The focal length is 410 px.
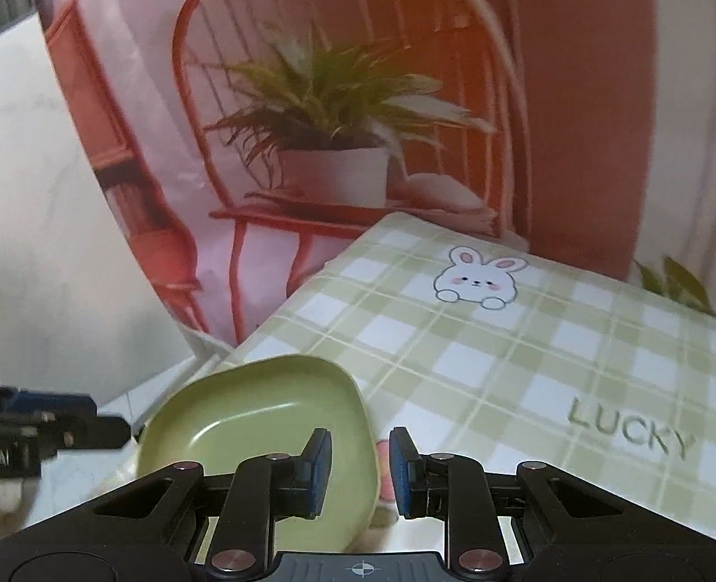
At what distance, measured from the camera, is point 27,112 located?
0.634m

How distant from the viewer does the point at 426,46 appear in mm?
324

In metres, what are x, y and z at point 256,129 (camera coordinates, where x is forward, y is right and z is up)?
(0.489, -0.124, 0.203)

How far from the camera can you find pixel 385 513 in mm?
212

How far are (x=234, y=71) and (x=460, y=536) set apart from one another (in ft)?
1.656

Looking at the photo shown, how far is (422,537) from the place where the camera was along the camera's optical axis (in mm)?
197

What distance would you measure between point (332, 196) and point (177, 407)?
13.34 inches

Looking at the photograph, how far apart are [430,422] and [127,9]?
0.598m

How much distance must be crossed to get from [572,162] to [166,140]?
1.764ft

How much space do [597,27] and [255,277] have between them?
1.915ft

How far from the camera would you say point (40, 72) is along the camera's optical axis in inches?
23.97

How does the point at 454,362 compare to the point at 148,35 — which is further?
the point at 148,35

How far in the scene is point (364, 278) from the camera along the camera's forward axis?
0.392 meters

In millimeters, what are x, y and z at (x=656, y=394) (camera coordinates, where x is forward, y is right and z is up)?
(235, 209, -65)

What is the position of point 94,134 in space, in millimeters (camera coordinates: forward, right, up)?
(609, -461, 291)

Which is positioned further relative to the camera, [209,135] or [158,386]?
[158,386]

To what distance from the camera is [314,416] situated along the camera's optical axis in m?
0.268

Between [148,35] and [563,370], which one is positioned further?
[148,35]

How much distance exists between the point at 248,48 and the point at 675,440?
1.717ft

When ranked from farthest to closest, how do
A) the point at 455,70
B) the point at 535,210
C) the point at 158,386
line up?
the point at 158,386 > the point at 535,210 > the point at 455,70

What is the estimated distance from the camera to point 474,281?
36.2 cm

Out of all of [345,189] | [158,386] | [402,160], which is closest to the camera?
[402,160]

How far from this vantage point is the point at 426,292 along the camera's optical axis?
0.359m
